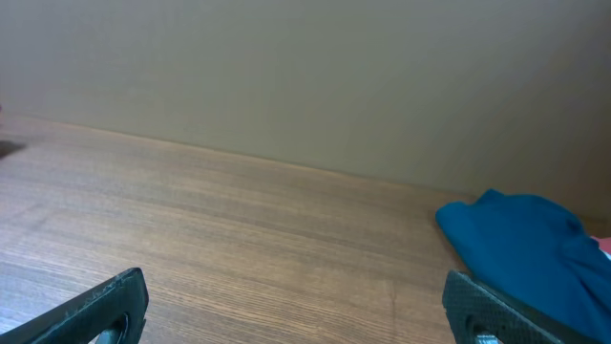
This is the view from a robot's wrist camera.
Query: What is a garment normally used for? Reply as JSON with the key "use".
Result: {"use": "wearing"}
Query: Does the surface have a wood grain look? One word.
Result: Yes
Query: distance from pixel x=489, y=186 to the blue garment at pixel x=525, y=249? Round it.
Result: 8 inches
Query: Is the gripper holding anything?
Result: No, the gripper is empty.
